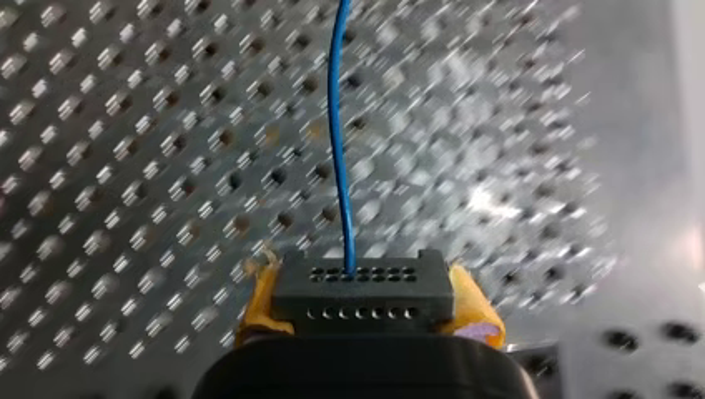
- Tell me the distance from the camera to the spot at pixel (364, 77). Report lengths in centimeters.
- 22.1 cm.
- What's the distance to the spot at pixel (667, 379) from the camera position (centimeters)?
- 23.8 cm.
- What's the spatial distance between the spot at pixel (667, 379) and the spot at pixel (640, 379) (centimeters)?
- 1.3 cm.
